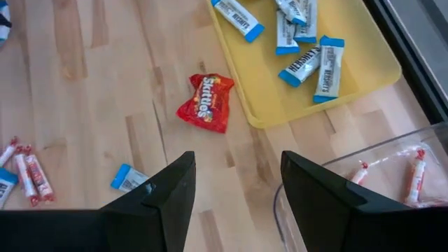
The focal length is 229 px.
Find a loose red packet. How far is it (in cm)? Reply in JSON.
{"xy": [206, 102], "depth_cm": 31.0}
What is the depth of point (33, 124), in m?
0.326
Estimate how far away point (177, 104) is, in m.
0.327
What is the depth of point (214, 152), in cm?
30.7
